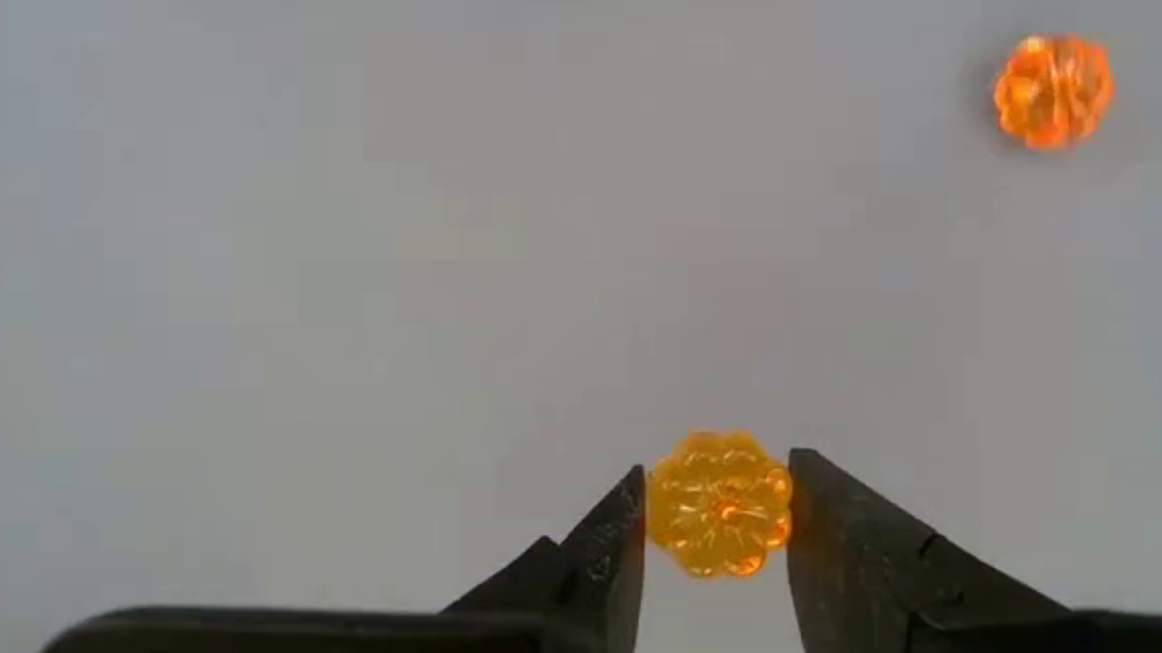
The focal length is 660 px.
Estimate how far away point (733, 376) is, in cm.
16.7
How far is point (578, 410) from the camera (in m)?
0.169
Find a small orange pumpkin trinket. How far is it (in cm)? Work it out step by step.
Pixel: (722, 503)
Edges: (719, 430), (719, 574)
Size in the image = 574 - 430 = 144 px
Real size ~ 2.2 cm
Distance from the camera = focal length * real size / size in the image = 660 * 2.2 / 144 = 10.1 cm
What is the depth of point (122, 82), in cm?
16.3
